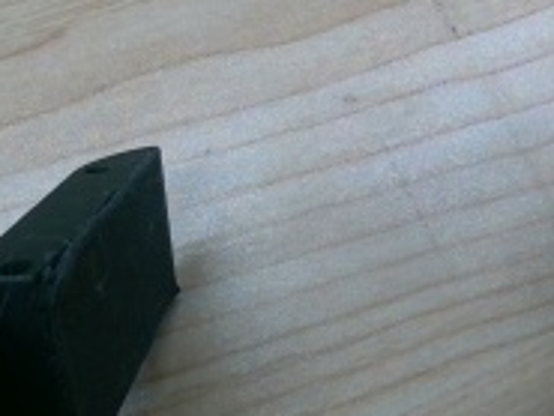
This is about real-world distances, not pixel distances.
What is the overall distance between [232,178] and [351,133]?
22 millimetres

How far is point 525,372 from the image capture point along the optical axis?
0.09m

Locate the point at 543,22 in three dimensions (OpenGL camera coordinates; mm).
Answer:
(52, 36, -120)

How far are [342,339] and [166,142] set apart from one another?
0.154 feet

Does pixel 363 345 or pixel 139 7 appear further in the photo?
pixel 139 7

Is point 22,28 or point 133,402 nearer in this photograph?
point 133,402

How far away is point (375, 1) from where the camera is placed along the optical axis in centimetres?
12.6

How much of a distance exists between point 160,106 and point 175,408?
0.05m

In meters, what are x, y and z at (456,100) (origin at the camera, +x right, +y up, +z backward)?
(0.033, 0.020, -0.115)

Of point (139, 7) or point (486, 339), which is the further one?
point (139, 7)

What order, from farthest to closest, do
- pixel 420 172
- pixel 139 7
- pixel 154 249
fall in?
pixel 139 7 > pixel 420 172 > pixel 154 249

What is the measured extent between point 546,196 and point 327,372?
47 mm

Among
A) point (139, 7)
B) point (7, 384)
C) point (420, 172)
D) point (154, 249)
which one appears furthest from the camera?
point (139, 7)

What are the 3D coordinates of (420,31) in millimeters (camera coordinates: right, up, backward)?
(28, 34, -122)

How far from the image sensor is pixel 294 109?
0.387ft

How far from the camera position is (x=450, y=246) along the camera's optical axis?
0.341 feet

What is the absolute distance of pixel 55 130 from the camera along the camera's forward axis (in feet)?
0.40

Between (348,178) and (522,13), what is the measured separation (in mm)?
49

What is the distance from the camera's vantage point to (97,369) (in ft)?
0.25

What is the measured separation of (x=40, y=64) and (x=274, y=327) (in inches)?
2.66

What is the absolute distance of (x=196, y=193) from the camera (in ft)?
0.37

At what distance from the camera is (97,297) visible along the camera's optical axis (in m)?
0.07

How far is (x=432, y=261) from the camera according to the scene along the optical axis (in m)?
0.10
